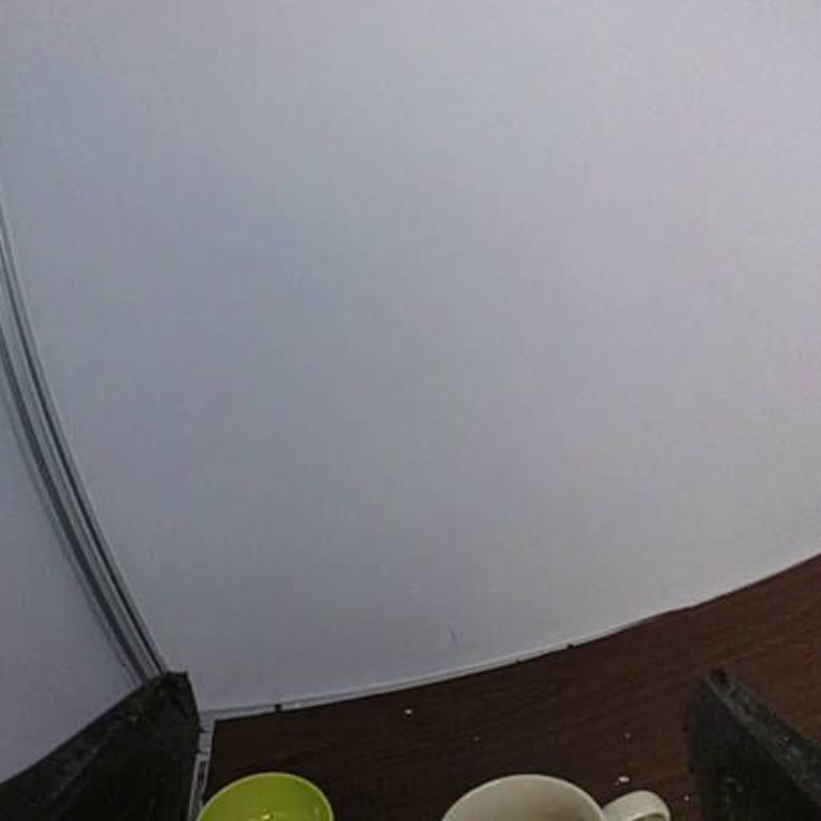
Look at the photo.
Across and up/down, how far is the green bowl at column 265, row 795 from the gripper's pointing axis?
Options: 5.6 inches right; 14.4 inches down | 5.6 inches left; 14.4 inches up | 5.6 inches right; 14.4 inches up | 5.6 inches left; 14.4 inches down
5.6 inches left; 14.4 inches down
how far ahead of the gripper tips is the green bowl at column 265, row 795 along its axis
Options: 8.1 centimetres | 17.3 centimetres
17.3 centimetres
